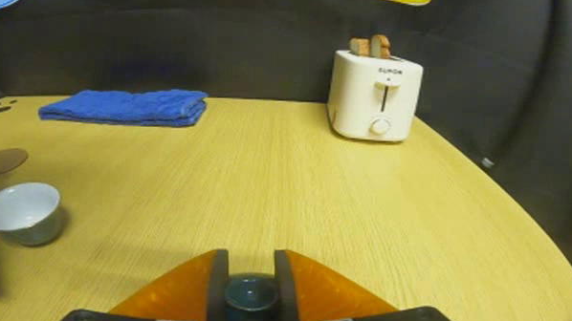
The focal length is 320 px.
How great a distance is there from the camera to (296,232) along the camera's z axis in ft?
0.949

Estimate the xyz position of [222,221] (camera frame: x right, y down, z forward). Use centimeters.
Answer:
(-6.0, 6.6, 29.5)

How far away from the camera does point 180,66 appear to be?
0.618m

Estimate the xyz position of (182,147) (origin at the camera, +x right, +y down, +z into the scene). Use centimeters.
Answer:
(-14.9, -2.3, 44.0)

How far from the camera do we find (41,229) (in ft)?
0.658

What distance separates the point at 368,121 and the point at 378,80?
79 millimetres

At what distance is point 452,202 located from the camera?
1.186 feet

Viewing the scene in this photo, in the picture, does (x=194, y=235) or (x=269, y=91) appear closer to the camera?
(x=194, y=235)

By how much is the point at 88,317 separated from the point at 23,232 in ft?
0.652

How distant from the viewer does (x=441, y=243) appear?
0.935 feet

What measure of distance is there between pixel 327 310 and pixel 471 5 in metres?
0.715

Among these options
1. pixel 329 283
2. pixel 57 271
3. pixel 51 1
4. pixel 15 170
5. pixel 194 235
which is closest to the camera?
pixel 329 283

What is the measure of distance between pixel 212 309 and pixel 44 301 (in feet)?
0.599

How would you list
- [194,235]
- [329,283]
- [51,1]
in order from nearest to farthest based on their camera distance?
1. [329,283]
2. [194,235]
3. [51,1]

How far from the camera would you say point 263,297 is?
0.113 m

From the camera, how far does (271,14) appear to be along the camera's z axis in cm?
55.0

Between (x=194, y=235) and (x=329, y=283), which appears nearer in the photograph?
(x=329, y=283)

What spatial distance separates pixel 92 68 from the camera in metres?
0.597

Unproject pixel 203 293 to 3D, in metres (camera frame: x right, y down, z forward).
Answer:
(-0.027, 0.053, 0.098)

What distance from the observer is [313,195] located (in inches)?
13.99

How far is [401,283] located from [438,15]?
23.26 inches

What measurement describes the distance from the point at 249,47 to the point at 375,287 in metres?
0.546

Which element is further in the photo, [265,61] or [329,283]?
[265,61]
